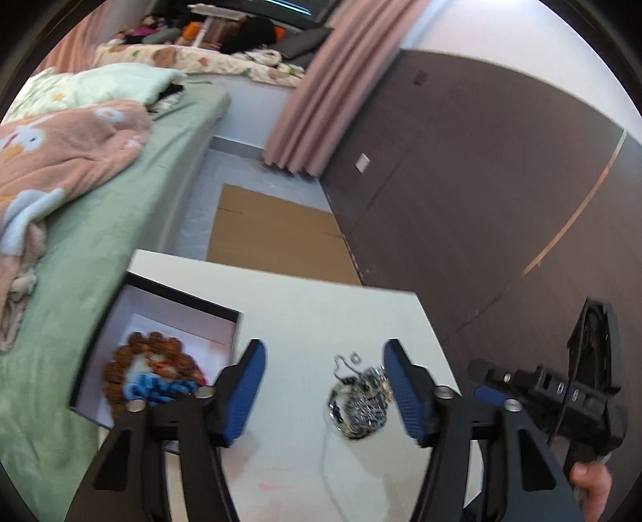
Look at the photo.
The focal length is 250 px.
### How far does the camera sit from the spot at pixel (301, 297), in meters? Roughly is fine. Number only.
0.29

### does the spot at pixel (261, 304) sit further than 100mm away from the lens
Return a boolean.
true

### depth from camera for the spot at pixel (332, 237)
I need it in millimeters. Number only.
1259

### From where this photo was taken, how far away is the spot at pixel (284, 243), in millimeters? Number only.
1044

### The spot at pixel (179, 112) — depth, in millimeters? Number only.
531

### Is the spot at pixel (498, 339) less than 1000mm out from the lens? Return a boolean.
true

